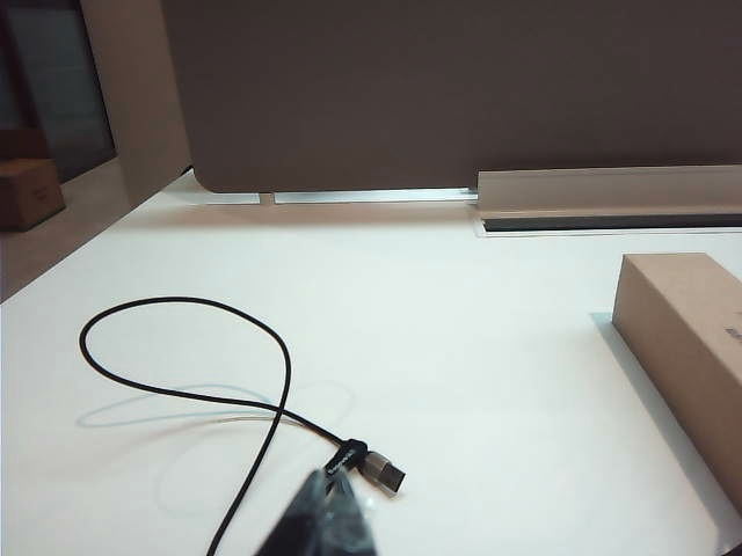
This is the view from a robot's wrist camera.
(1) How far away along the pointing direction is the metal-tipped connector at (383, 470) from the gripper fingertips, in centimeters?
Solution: The forward offset of the metal-tipped connector at (383, 470) from the gripper's fingertips along the gripper's pointing direction is 14.9 cm.
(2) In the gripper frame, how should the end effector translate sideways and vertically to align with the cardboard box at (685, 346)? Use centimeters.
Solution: Aligning the claw with the cardboard box at (685, 346) in the gripper's own frame takes 20.2 cm right and 12.2 cm down.
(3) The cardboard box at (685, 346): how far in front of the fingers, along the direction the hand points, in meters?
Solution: Ignoring sideways offset, the cardboard box at (685, 346) is ahead of the fingertips along the gripper's axis by 0.212 m.
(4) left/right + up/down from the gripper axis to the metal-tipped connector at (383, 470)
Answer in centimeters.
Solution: The alignment correction needed for the metal-tipped connector at (383, 470) in gripper coordinates is 0.9 cm right and 16.6 cm down.
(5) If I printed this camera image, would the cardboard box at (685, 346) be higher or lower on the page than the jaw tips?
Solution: In the camera image, the cardboard box at (685, 346) appears higher than the jaw tips.
